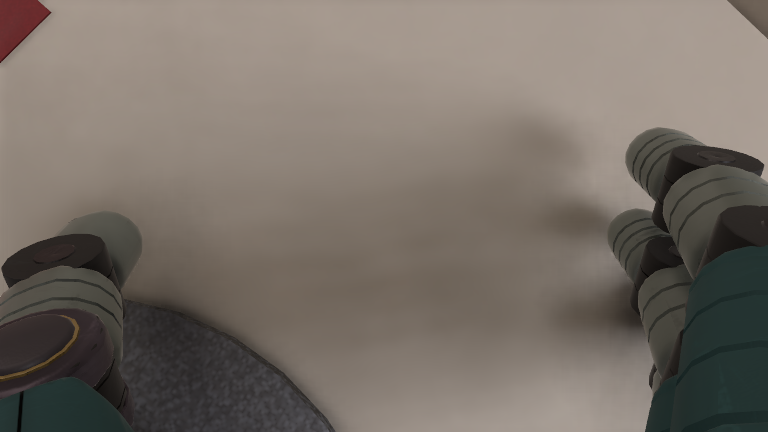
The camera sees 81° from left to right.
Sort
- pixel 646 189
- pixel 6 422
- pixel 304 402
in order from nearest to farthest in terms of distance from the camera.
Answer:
pixel 6 422 → pixel 646 189 → pixel 304 402

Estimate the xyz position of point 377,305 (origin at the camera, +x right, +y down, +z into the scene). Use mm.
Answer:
(-3, 45, 229)

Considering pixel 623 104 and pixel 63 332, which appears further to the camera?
pixel 623 104

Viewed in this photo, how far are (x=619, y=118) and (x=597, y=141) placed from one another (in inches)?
0.67

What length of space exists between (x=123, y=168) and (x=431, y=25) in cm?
18.4

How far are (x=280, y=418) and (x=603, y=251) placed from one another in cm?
17.8

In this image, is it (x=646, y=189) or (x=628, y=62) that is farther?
(x=628, y=62)

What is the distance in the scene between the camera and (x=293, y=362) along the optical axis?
0.745ft

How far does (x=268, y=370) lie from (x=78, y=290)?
0.330 ft

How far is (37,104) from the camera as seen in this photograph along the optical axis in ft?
0.824

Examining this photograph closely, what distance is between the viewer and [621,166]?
23.2 cm

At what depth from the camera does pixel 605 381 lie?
21.9cm

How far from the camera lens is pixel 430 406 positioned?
0.221 m

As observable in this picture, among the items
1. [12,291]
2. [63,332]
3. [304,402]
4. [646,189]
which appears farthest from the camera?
[304,402]

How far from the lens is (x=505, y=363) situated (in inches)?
8.75

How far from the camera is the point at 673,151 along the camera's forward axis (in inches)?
6.05

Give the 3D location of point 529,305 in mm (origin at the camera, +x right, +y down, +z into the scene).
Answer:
(73, 45, 225)

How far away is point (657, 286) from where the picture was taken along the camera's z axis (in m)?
0.154

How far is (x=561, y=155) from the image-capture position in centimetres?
23.4

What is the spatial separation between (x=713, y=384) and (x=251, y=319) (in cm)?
20.2

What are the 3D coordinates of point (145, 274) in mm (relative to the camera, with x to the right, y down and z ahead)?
(-125, 31, 236)

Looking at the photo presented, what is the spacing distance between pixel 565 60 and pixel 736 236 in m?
0.166

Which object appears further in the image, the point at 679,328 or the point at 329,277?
the point at 329,277
